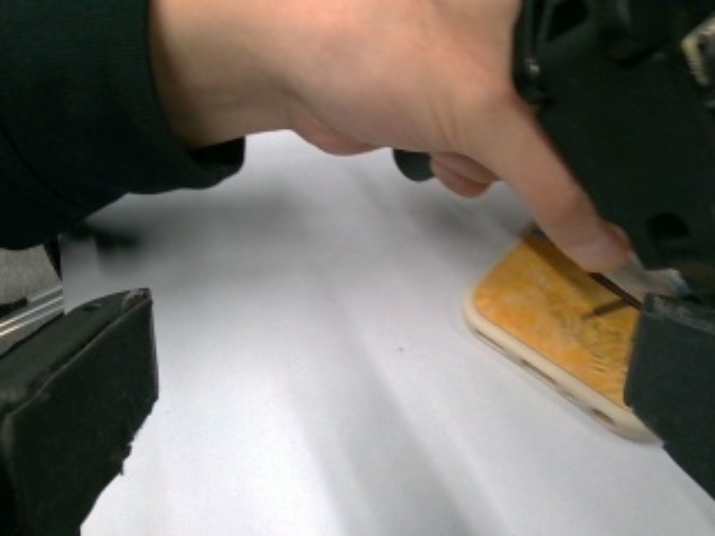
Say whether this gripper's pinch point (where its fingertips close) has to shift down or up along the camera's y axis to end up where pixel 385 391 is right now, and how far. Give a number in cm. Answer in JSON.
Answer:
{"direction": "down", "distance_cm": 4.0}

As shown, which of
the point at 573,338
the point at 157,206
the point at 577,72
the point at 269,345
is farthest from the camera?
the point at 157,206

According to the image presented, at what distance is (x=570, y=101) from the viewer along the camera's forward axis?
11.0cm

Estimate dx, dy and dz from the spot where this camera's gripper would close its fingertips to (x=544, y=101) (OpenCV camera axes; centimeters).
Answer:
(3.8, -4.5, 0.1)

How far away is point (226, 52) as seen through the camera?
147 mm

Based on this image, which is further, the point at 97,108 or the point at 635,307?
the point at 635,307

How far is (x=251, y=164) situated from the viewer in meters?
0.286

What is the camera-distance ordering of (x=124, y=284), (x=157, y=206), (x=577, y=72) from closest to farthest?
(x=577, y=72), (x=124, y=284), (x=157, y=206)

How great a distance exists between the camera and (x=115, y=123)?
6.35 inches

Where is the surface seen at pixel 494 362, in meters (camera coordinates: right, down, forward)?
(0.050, 0.035, 0.180)

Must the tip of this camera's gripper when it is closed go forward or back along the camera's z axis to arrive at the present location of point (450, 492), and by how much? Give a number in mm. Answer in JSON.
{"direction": "forward", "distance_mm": 43}

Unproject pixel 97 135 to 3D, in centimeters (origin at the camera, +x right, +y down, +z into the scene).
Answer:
(-9.1, -4.6, 16.5)

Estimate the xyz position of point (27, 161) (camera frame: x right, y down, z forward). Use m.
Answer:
(-0.124, -0.040, 0.177)

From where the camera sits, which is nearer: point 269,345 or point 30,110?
point 30,110

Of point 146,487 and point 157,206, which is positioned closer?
point 146,487

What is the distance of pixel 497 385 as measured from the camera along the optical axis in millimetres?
175

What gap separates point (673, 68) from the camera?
0.324 ft

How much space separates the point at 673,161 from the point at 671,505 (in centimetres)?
10.1

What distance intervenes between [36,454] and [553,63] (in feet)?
0.381

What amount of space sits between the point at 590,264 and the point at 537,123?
47 millimetres

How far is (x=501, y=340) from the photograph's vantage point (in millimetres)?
185

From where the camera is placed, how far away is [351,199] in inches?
9.81

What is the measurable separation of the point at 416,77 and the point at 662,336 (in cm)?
8.3

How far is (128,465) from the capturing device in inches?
7.19

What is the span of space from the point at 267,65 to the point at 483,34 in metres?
0.064

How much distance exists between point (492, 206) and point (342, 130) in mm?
101

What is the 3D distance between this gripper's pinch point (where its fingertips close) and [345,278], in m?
0.106
